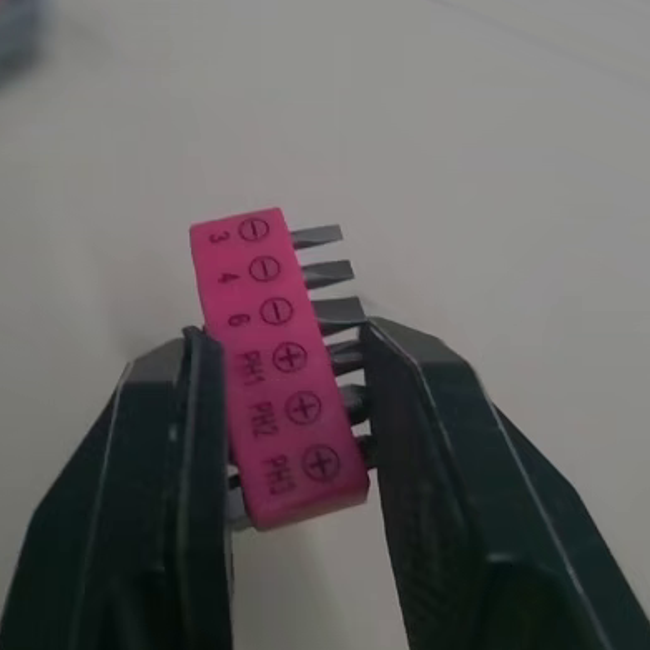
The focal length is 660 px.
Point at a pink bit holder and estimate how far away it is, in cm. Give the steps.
Pixel: (270, 374)
Edges: (236, 215), (313, 516)
Apparent size = sqrt((313 - 236)^2 + (516 - 215)^2) = 311 px
Actual size: about 4.7 cm
Distance = focal length * actual size / apparent size = 660 * 4.7 / 311 = 10.0 cm
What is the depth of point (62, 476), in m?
0.066
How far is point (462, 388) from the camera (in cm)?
7.3
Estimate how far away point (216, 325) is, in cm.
9.7
